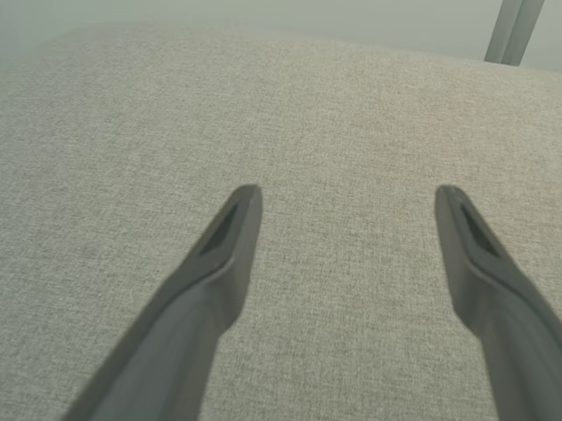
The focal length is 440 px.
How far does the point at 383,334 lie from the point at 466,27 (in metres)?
0.678

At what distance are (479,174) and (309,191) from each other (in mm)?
109

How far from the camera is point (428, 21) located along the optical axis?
27.39 inches

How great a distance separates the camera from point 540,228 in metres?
0.229

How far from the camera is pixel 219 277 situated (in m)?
0.087

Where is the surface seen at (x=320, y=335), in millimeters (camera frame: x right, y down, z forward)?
(17, 54, 191)

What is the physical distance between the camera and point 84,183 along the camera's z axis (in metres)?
0.254

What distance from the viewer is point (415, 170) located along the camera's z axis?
264 mm

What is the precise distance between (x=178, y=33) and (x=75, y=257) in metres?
0.276

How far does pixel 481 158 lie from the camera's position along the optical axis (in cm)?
27.4

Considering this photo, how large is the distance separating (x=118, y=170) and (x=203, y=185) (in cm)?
5.1

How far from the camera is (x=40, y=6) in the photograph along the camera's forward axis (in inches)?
30.43

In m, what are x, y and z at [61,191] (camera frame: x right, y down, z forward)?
(-0.118, -0.010, 0.250)

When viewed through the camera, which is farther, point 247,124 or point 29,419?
point 247,124

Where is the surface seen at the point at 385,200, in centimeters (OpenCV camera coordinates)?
(6.0, -0.5, 24.5)

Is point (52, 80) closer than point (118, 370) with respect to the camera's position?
No

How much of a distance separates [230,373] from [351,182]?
126 millimetres

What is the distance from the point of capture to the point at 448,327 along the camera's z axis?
192 millimetres

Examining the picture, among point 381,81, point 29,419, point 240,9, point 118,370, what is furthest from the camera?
point 240,9

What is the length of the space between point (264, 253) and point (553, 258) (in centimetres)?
15.0

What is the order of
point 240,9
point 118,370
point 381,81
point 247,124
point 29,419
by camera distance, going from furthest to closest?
point 240,9 → point 381,81 → point 247,124 → point 29,419 → point 118,370

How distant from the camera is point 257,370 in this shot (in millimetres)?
183
